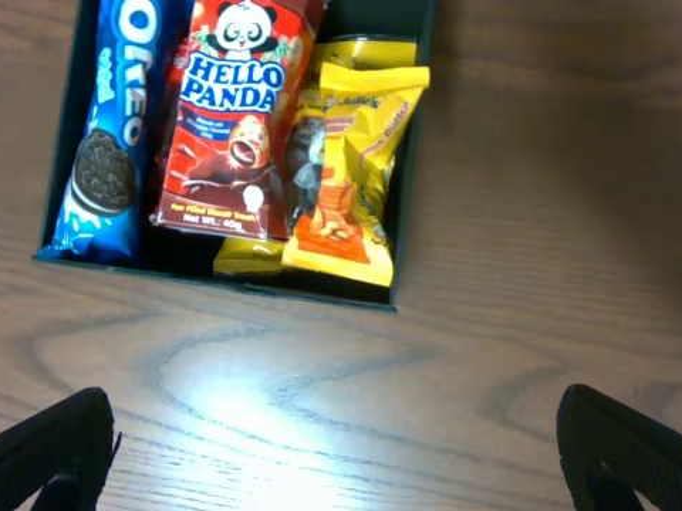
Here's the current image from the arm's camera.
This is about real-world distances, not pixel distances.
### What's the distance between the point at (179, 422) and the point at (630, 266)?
13 inches

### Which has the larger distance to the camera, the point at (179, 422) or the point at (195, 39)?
The point at (179, 422)

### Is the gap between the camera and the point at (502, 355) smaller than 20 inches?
Yes

